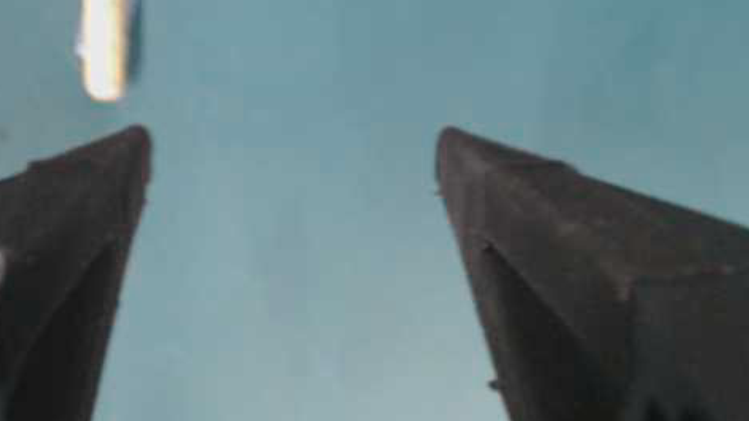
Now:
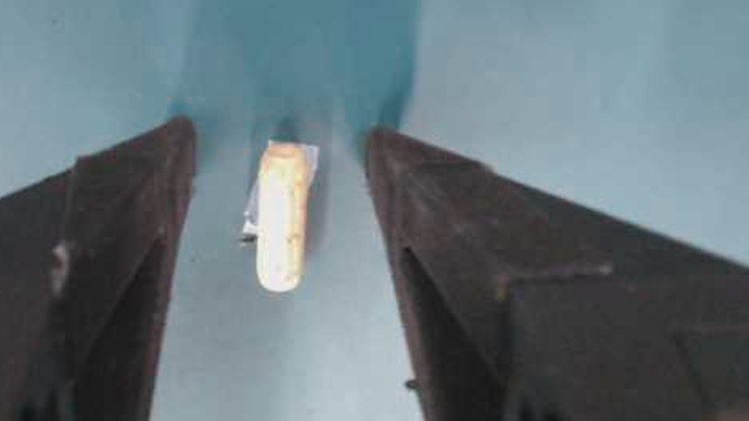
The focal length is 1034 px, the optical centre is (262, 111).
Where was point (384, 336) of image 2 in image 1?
[190, 169]
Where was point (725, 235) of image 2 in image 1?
[472, 93]
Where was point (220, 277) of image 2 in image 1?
[54, 110]
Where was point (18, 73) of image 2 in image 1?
out of view
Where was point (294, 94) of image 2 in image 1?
out of view
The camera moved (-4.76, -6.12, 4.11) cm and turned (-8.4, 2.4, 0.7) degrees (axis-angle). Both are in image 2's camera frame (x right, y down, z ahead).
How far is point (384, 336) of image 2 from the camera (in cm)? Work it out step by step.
Match in image 1: (190, 169)
Lens distortion: small
With the camera's turn undone = (190, 169) rotated by (8.4, -2.4, -0.7) degrees = (146, 18)
Disparity in y = 18 - 336 = -318 px
Pixels from centre = 18 - 111 = -93 px
Depth = (focal length * move down - pixels from centre * move ahead) / disparity = (1034 * (-6.12) - (-93) * 4.11) / (-318) = (-6328.08 - (-382.23)) / (-318) = -5945.85 / (-318) = 18.7 cm
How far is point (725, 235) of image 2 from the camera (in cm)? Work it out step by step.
Match in image 1: (472, 93)
Lens distortion: small
With the camera's turn undone = (472, 93) rotated by (8.4, -2.4, -0.7) degrees = (429, -62)
Disparity in y = -62 - 235 = -297 px
Pixels from centre = -62 - 111 = -173 px
Depth = (focal length * move down - pixels from centre * move ahead) / disparity = (1034 * (-6.12) - (-173) * 4.11) / (-297) = (-6328.08 - (-711.03)) / (-297) = -5617.05 / (-297) = 18.9 cm
